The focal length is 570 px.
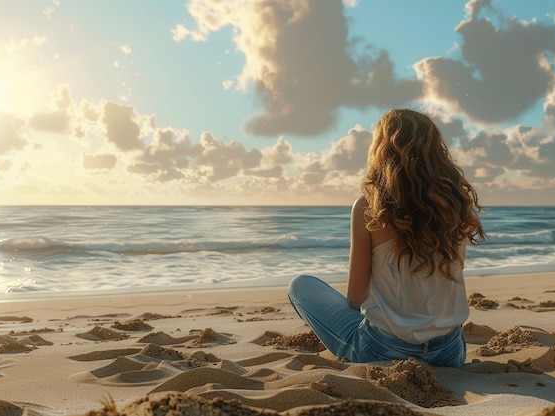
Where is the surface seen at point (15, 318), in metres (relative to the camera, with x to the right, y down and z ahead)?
(-3.09, 1.31, 6.78)

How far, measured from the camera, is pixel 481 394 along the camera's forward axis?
273cm

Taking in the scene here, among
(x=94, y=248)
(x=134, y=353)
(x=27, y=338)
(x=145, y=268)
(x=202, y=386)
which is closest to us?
(x=202, y=386)

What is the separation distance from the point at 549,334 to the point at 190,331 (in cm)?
299

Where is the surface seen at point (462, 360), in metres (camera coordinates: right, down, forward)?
(1.10, 0.90, 3.37)

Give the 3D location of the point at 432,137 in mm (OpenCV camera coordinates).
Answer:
(817, -373, 2999)

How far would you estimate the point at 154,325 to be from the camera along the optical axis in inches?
231

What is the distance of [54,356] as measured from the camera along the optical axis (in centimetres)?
400

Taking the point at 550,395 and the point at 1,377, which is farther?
the point at 1,377

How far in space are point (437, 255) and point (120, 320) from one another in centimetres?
445

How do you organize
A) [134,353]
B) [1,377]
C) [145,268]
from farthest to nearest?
[145,268] > [134,353] > [1,377]

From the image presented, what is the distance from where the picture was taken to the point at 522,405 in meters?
2.41

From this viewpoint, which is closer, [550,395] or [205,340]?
[550,395]

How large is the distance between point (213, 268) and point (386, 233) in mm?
9910

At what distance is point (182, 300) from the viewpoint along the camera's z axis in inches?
320

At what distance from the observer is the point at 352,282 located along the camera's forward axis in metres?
3.26

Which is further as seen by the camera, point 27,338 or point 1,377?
point 27,338

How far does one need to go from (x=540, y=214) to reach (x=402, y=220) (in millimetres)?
43397

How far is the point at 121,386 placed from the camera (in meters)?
3.02

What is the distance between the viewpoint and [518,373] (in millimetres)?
3089

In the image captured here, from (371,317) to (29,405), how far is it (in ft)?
5.82

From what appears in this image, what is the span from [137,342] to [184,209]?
37882mm

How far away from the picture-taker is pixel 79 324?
20.4ft
